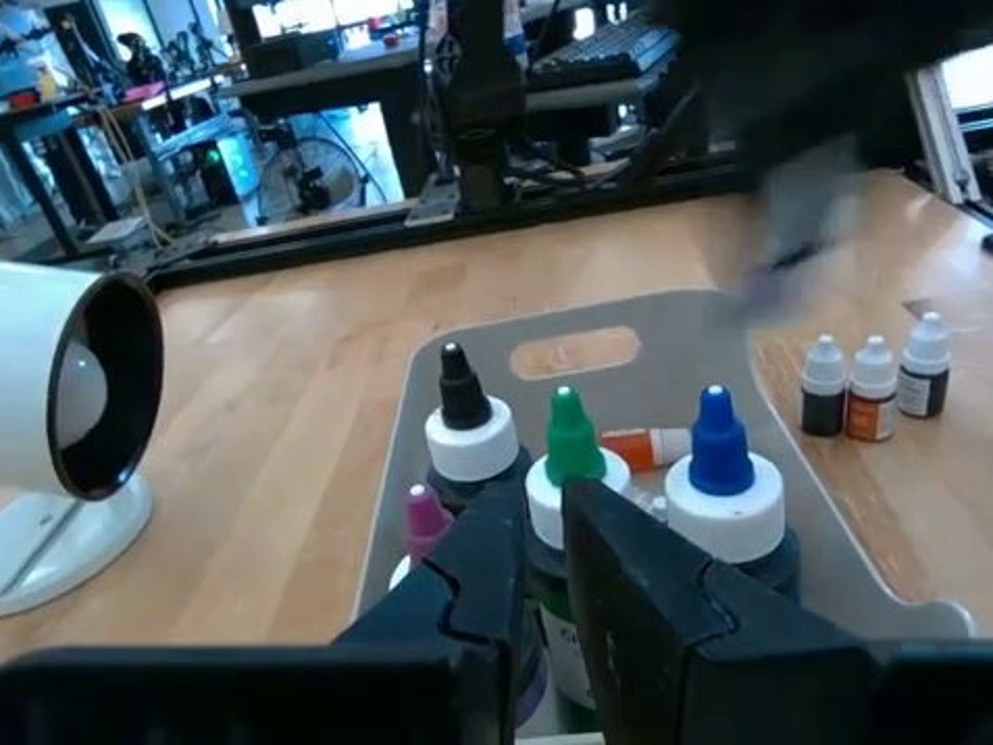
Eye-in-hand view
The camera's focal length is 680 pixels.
Prompt: Scanning the image left to right, which of the black-tipped bottle seen at (479, 456) or the blue-tipped bottle seen at (725, 483) would the arm reach last?
a. the blue-tipped bottle b. the black-tipped bottle
Response: a

Prompt: For the blue-tipped bottle seen at (725, 483) to have a larger x coordinate than the black-tipped bottle seen at (479, 456), which way must the x-axis increase across the image: right or left?
a. left b. right
Response: b

